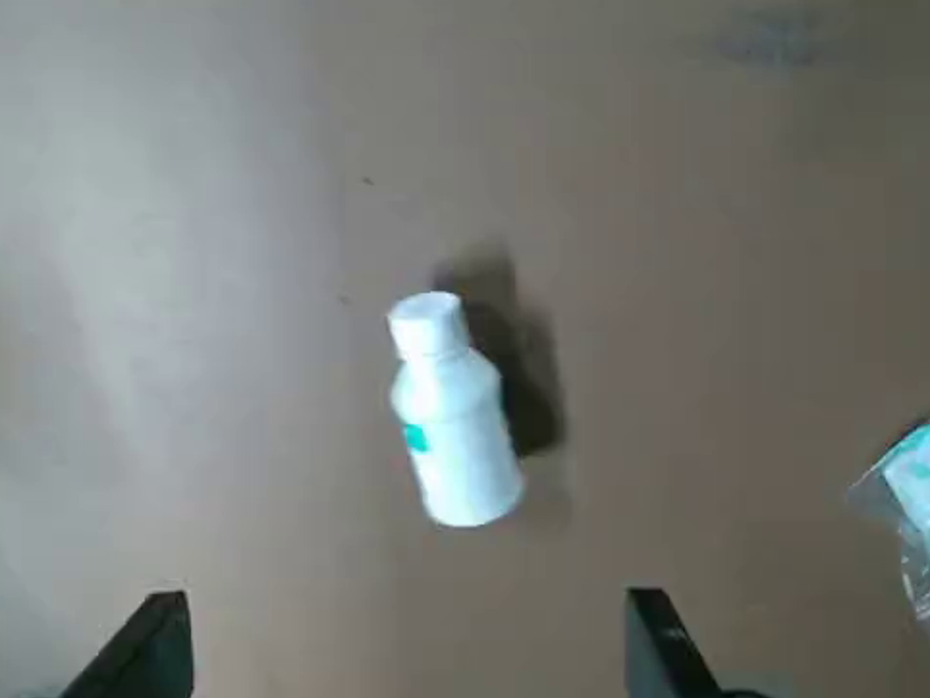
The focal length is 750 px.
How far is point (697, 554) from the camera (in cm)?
38.8
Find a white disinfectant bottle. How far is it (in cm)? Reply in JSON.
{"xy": [446, 388], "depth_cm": 31.8}
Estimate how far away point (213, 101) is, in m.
0.313
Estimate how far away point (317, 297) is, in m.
0.349
